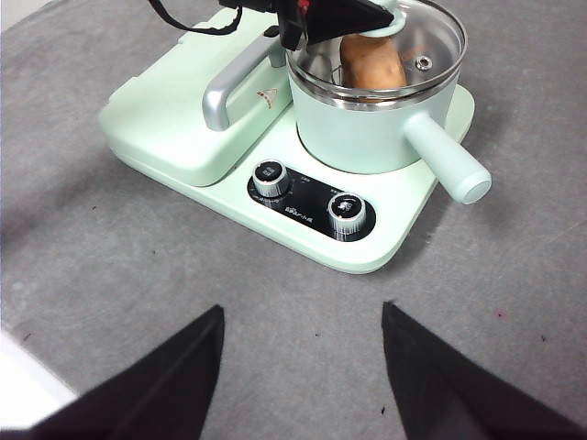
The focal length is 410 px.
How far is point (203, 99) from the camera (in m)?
0.392
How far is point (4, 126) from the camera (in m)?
0.592
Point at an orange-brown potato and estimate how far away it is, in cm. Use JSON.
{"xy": [370, 60], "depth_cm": 36.3}
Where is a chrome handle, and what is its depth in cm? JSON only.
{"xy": [266, 46], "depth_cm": 41.5}
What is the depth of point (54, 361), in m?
0.384
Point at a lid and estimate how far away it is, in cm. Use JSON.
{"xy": [431, 41], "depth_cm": 37.6}
